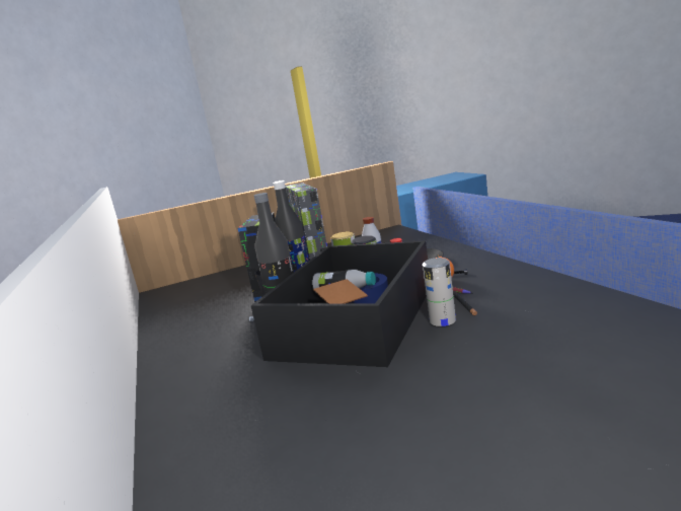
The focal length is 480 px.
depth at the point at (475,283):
46.1 in
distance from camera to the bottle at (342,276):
43.2 in
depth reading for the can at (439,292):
37.4 in
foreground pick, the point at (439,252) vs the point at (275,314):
The point at (275,314)
